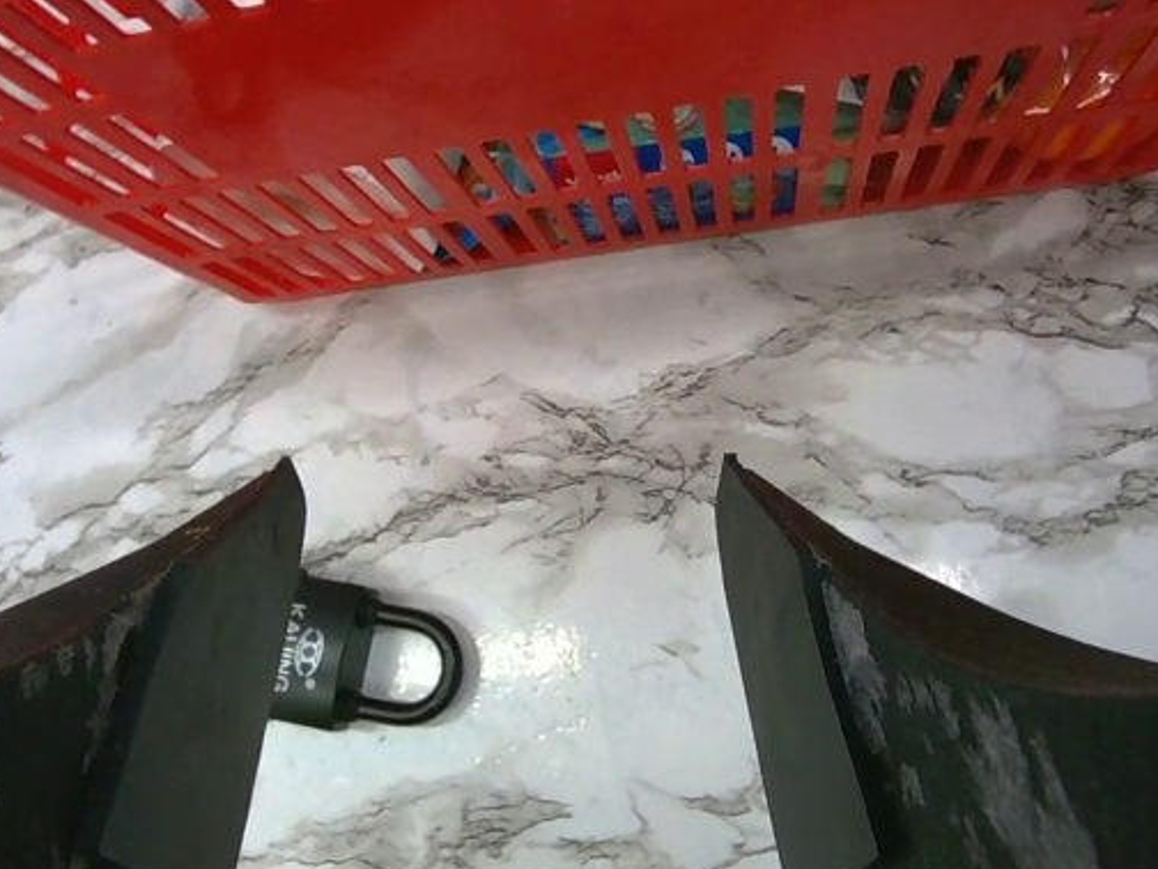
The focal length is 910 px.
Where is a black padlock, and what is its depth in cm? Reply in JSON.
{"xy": [336, 619], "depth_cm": 32.9}
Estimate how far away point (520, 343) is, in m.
0.376
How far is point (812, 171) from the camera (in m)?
0.309
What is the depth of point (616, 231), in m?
0.347
